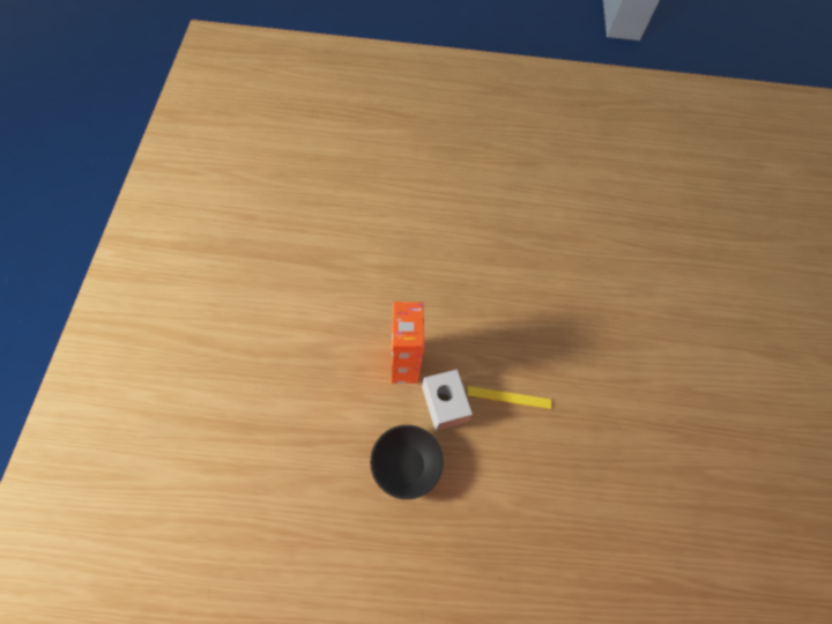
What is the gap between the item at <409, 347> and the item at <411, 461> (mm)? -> around 62 millimetres
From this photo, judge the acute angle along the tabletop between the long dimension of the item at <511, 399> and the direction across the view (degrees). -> around 8°
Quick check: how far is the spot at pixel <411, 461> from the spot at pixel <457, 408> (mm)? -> around 88 millimetres
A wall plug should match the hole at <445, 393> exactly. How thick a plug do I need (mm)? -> around 22 millimetres
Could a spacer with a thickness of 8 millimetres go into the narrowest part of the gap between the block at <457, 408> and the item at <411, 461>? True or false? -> true
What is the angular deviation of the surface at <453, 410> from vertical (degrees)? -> around 90°
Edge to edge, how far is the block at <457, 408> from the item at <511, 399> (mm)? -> around 10 millimetres
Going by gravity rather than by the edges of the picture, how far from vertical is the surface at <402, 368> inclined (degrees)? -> around 0°
